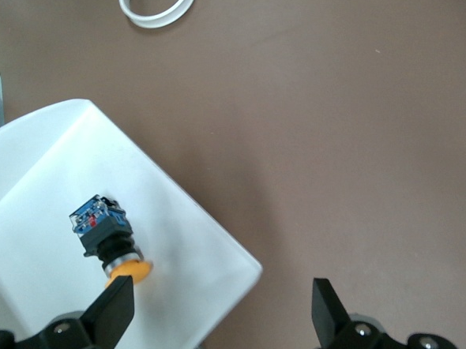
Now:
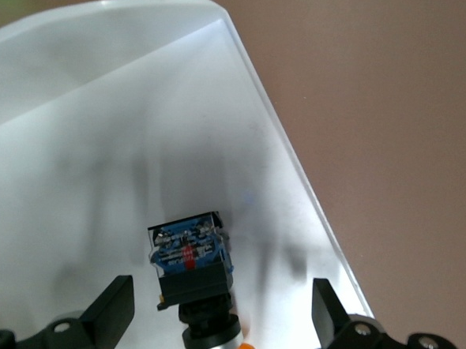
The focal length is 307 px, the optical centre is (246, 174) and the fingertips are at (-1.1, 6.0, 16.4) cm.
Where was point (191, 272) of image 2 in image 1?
[94, 227]
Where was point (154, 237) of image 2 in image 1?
[73, 219]
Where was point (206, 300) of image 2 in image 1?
[106, 239]
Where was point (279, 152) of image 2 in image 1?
[138, 156]
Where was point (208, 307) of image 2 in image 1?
[109, 241]
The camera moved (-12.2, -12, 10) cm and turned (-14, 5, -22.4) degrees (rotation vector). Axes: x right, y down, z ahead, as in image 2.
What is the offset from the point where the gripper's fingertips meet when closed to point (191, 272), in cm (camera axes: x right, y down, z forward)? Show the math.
Same point in image 1: (94, 227)
Lens distortion: small
With the camera's turn undone = (94, 227) rotated by (14, -5, 22.4) degrees = (63, 83)
Disparity in y = 83 - 272 = -189 px
Pixels from centre = 83 - 174 = -91 px
Depth = (focal length * move down - pixels from centre * move ahead) / disparity = (307 * (-12) - (-91) * 10) / (-189) = (-3684 - (-910)) / (-189) = -2774 / (-189) = 14.7 cm
Right of the camera = (x - centre x) * depth / focal length = (191 - 246) * 14.7 / 307 = -2.6 cm
Down from the camera = (y - centre y) * depth / focal length = (272 - 174) * 14.7 / 307 = 4.7 cm
From the fingertips = (right, down, depth) - fingertips = (-2.6, 4.7, 14.7) - (-1.1, 6.0, 16.4) = (-1.5, -1.3, -1.7) cm
Is that point where the fingertips would close? maybe
